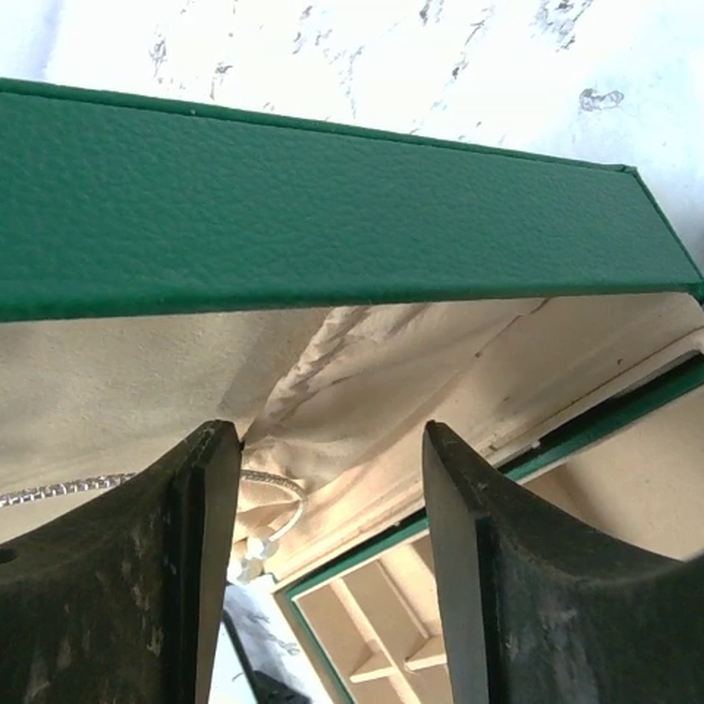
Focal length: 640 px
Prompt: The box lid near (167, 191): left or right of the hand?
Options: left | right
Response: left

